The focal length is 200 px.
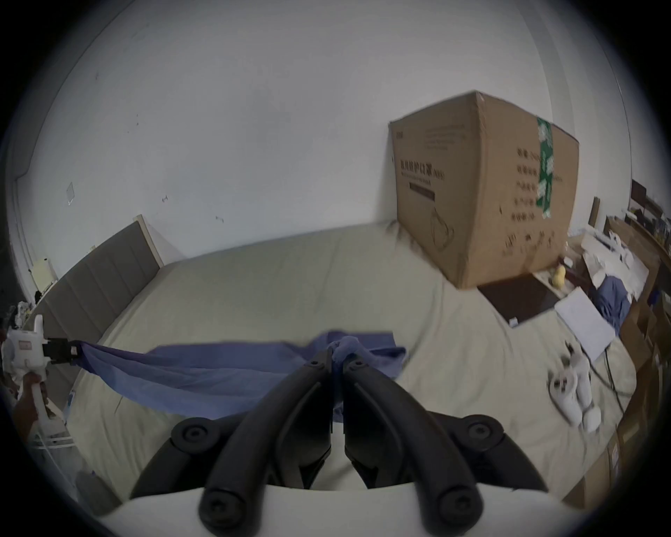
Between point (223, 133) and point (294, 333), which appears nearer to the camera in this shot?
point (294, 333)

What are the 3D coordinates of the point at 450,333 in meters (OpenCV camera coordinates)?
(0.247, 0.138, 0.367)

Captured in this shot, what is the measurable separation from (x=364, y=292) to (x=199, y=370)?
45.4 centimetres

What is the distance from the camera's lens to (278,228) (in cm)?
99.0

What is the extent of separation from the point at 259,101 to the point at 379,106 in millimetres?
548

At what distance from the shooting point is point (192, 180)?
80.8 cm

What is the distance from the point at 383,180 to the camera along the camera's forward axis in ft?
2.941

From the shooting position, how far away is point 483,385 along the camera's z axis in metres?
0.252

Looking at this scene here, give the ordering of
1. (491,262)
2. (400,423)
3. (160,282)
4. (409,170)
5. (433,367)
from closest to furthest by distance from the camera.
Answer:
(400,423), (433,367), (491,262), (409,170), (160,282)

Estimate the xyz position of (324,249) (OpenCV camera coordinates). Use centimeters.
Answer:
(-4.1, -7.8, 79.1)

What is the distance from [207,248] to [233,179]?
1.442ft

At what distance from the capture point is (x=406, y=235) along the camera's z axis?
811 mm

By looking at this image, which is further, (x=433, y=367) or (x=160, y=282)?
(x=160, y=282)

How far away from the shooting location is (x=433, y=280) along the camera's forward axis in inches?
20.72

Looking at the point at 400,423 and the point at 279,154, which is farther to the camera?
the point at 279,154

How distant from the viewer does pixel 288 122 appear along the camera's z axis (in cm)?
72.4

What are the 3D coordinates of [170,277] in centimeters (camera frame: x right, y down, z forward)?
(-87.6, 4.3, 82.5)

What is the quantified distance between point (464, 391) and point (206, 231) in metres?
1.259

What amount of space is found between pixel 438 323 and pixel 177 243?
1.368 metres

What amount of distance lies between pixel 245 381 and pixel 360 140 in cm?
97.6

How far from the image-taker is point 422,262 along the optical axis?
2.022ft

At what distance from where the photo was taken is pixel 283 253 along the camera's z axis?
2.673 ft

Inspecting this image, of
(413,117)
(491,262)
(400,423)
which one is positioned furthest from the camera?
(413,117)
